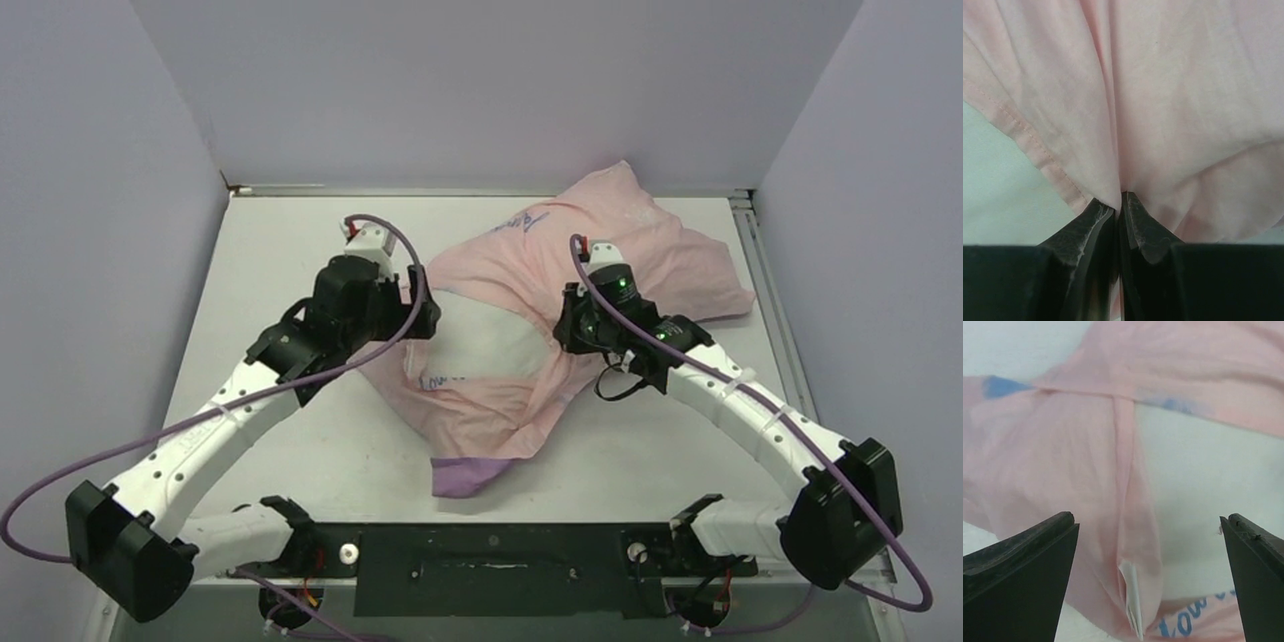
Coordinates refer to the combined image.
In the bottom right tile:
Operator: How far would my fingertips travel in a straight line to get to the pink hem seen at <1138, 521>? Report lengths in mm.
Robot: ~62 millimetres.
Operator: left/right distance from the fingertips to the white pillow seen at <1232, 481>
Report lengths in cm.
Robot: Right: 6.0 centimetres.
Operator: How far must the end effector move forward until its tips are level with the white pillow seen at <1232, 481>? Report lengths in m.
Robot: ~0.060 metres.
